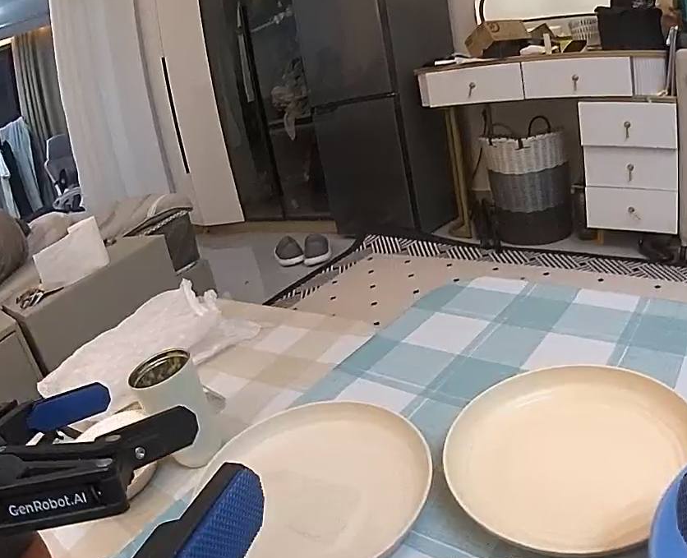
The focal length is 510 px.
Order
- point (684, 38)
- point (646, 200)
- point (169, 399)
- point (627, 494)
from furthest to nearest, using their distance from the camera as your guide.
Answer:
point (646, 200) > point (684, 38) > point (169, 399) > point (627, 494)

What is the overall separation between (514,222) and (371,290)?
69.8 centimetres

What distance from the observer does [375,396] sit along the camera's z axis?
21.29 inches

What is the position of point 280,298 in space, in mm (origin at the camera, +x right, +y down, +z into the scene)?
(-283, 84, 2243)

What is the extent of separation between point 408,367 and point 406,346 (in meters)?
0.048

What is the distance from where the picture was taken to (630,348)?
48.2cm

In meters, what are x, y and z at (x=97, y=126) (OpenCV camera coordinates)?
(-1.893, -1.138, 3.335)

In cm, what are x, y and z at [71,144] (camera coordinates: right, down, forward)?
(-204.5, -99.9, 322.8)

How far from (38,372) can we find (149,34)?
3132mm

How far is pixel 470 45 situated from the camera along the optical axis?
2.010m

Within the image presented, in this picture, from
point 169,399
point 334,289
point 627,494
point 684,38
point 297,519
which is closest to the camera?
point 627,494

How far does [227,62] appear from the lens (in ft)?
9.874

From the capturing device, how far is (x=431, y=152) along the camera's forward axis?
2.373m

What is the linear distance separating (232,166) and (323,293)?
1626mm

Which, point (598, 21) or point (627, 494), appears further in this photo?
point (598, 21)

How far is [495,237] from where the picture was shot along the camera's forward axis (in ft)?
7.287

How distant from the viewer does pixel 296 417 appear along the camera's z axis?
1.659ft

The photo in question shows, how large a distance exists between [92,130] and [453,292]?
3512 mm

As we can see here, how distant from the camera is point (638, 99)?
1526 millimetres

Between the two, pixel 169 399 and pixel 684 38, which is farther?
pixel 684 38

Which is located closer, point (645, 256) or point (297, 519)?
point (297, 519)

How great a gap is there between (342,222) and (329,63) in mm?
874

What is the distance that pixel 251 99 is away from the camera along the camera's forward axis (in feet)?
9.835
